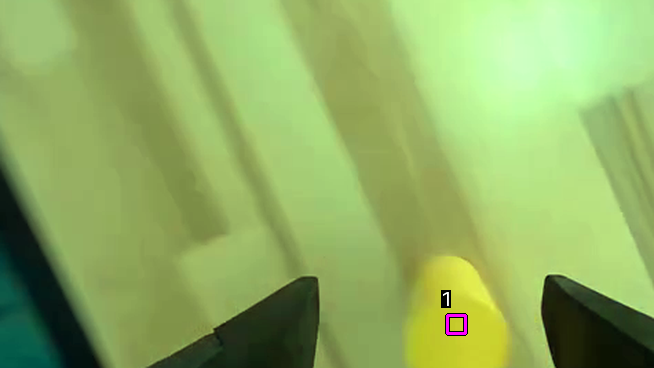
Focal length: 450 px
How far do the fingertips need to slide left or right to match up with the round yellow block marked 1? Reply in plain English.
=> Something like 0.3 inches right.
